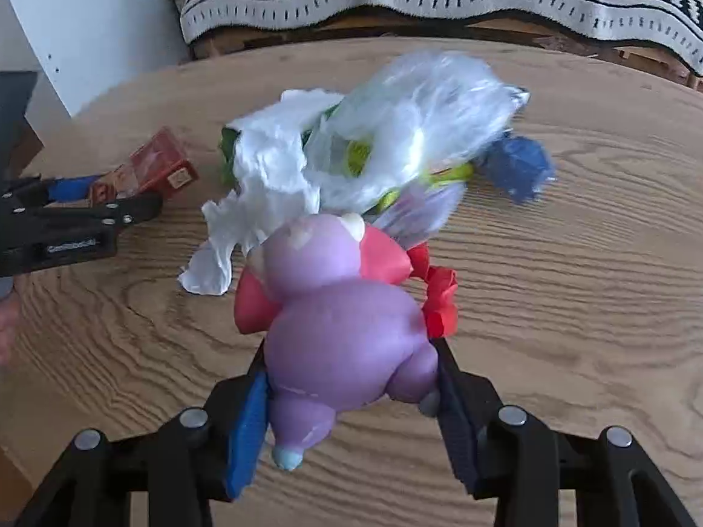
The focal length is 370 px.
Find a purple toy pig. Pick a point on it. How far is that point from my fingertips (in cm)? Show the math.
Where the fingertips would meet: pixel (356, 358), depth ≈ 12.9 cm
Purple toy pig: pixel (346, 340), depth ≈ 9.9 cm
Forward = object depth - fingertip depth = 9.9 - 12.9 = -3.0 cm
Right of the fingertips ≈ -0.3 cm
Down from the fingertips ≈ -1.3 cm
Distance = √(forward² + right² + down²) = √((-3.0)² + (-0.3)² + (-1.3)²) = 3.3 cm
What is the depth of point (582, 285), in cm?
18.2
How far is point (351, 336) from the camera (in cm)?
10.0
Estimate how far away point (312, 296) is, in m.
0.109
